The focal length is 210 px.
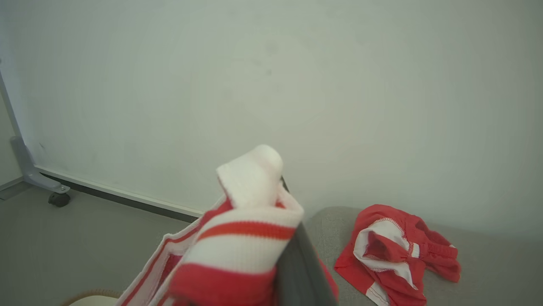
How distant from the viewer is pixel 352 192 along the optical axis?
622mm

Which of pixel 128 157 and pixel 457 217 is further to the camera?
pixel 128 157

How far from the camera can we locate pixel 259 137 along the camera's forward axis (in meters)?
0.596

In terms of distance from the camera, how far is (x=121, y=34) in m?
0.535

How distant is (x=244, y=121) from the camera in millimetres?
584

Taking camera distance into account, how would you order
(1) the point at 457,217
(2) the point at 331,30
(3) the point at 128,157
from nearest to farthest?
1. (2) the point at 331,30
2. (1) the point at 457,217
3. (3) the point at 128,157

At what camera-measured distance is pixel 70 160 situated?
2.505 feet

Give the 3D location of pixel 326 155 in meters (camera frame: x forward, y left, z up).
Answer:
(0.585, -0.155, 0.041)

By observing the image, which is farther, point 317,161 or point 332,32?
point 317,161

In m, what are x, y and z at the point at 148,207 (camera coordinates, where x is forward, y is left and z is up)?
(0.794, 0.487, -0.147)

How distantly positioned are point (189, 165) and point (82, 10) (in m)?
0.518

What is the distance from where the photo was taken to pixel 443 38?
416mm

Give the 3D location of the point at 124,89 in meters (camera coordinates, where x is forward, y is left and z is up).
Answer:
(0.602, 0.446, 0.244)

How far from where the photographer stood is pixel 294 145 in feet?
1.931

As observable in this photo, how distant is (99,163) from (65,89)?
0.883ft

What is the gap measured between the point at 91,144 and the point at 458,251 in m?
1.107

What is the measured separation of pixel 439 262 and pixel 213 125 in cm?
60.3

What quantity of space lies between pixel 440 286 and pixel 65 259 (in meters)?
0.946

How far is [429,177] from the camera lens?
558mm

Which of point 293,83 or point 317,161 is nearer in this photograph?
point 293,83

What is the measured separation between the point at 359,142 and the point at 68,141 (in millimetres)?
1011

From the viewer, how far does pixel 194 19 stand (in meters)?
0.491

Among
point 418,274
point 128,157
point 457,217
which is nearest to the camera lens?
point 418,274
